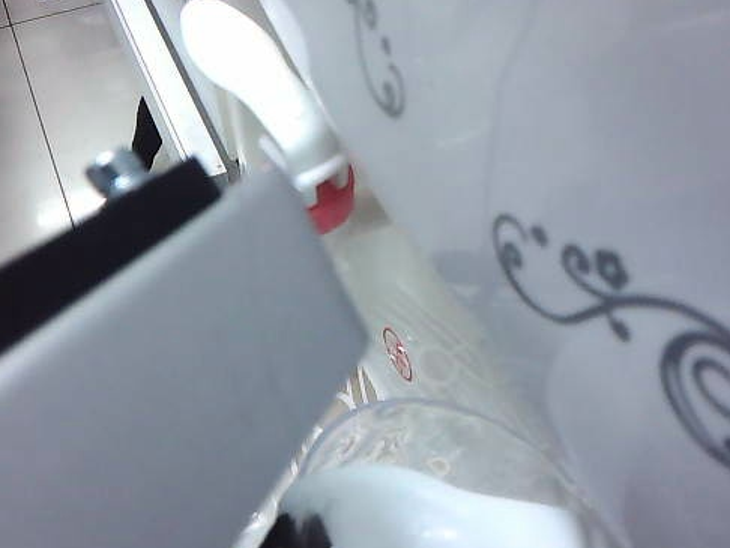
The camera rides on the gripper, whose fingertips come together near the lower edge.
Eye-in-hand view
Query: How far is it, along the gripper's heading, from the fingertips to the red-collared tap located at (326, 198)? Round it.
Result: 3 in
